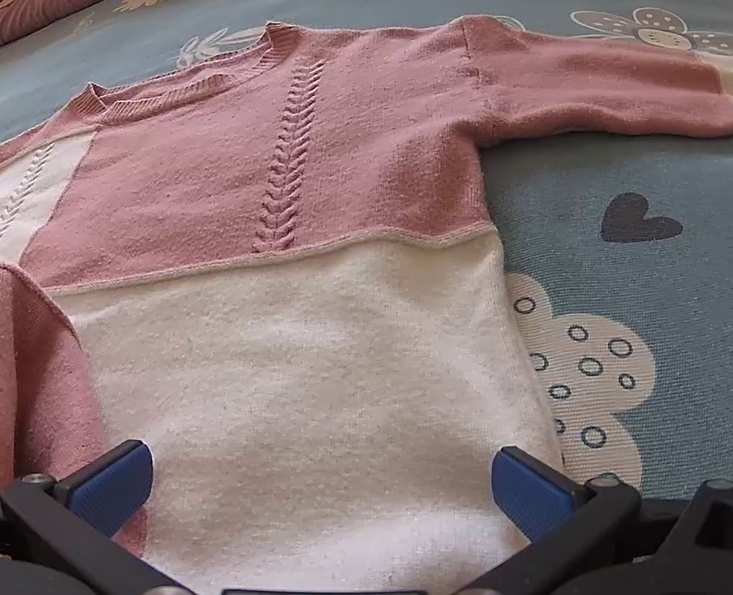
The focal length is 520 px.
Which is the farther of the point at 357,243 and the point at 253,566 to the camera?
the point at 357,243

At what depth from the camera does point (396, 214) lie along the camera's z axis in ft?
0.781

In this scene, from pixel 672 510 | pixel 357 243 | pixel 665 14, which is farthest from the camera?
pixel 665 14

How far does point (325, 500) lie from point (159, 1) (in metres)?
0.772

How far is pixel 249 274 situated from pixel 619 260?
0.168 m

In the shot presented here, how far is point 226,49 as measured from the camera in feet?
1.463

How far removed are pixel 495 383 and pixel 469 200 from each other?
92mm

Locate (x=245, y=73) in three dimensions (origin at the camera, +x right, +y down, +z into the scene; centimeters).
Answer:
(-9.4, -18.1, 39.0)

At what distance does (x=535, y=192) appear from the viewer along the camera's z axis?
0.247 meters

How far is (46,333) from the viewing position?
8.14 inches

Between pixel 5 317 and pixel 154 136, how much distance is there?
210 millimetres

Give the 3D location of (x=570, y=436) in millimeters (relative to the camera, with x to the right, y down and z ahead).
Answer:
(73, 48, 172)

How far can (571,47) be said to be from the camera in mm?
335

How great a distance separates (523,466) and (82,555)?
94 millimetres

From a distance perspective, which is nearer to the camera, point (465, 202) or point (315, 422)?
point (315, 422)

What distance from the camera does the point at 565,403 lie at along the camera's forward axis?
0.180 meters

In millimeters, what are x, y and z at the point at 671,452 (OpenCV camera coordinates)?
(109, 53, 159)

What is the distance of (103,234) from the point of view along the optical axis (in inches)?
11.07

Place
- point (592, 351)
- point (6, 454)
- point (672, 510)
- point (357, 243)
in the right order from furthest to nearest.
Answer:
point (357, 243), point (592, 351), point (6, 454), point (672, 510)

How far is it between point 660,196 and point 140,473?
25.3cm

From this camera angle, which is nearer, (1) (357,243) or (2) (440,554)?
(2) (440,554)

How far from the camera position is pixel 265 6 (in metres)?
0.517

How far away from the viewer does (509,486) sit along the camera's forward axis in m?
0.121
